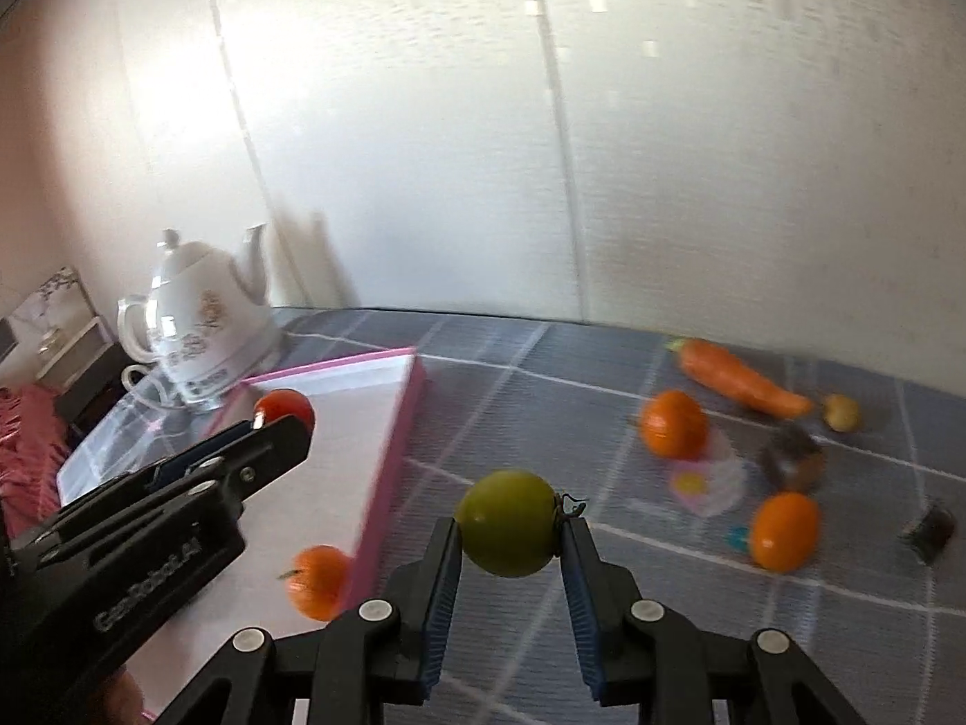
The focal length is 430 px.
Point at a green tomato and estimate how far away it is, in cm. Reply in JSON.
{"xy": [509, 522], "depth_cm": 11.1}
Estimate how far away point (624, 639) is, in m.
0.071
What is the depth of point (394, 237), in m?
0.402
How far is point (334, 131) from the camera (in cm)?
33.4
